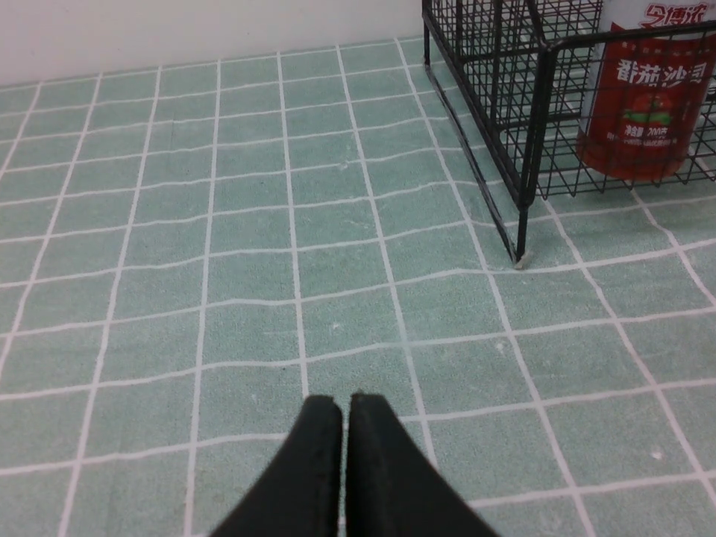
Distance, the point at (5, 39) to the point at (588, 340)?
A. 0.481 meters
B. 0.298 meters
A
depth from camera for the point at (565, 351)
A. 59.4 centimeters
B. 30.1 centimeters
B
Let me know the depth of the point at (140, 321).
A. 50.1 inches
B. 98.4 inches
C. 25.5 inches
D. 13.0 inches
D
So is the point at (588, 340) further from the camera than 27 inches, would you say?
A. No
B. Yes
A
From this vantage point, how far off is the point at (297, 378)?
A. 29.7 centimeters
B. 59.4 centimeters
A
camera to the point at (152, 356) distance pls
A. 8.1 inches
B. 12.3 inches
B
